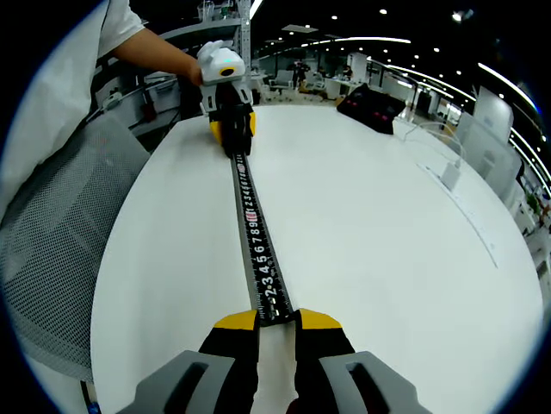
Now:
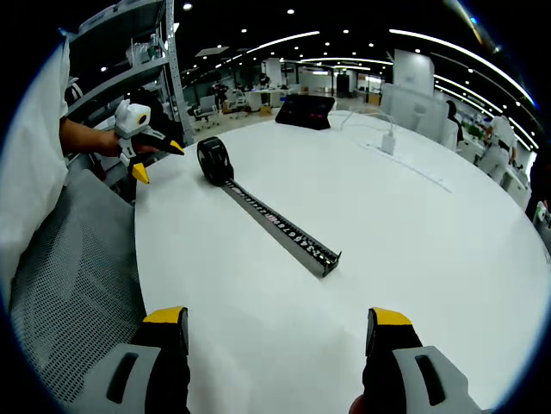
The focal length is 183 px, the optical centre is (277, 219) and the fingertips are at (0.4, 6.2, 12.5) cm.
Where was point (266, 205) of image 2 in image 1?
[257, 198]
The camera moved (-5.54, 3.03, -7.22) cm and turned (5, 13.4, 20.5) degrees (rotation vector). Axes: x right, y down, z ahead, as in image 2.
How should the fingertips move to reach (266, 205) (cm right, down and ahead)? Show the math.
Same point in image 1: (257, 198)
Lens distortion: small
Without the rotation = (257, 198) rotated by (-5, -13.4, -20.5) degrees = (209, 230)
Shift in x = 209 − 266 = -57 px
Pixels from centre = 209 − 277 = -68 px
Depth = (focal length × move right − pixels from centre × move ahead) / shift = (183 × (-5.54) − (-68) × (-7.22)) / (-57) = (-1013.82 − 490.96) / (-57) = -1504.78 / (-57) = 26.4 cm
Right of the camera = (x − centre x) × depth / focal length = (266 − 277) × 26.4 / 183 = -1.6 cm
Down from the camera = (y − centre y) × depth / focal length = (205 − 219) × 26.4 / 183 = -2.0 cm
From the fingertips = (right, down, depth) − fingertips = (-1.6, -2.0, 26.4) − (0.4, 6.2, 12.5) = (-2.0, -8.2, 13.9) cm
Is that point where the fingertips would close? no
